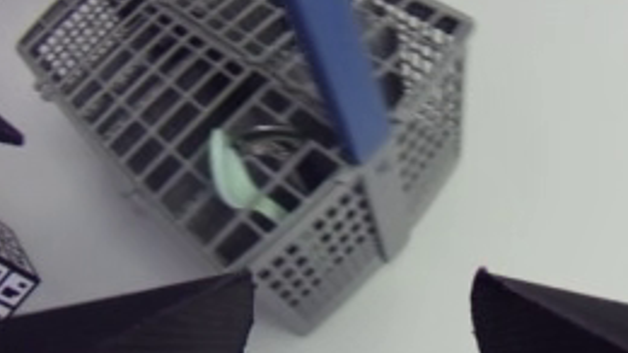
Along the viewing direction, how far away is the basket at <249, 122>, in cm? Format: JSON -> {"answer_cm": 22.4}
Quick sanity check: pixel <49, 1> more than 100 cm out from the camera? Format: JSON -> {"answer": false}
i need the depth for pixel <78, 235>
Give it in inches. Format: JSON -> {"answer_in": 14.2}
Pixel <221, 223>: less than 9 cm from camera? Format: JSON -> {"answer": false}
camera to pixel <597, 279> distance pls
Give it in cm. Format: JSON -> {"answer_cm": 27.0}
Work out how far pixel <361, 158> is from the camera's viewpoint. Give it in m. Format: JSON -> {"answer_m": 0.201}
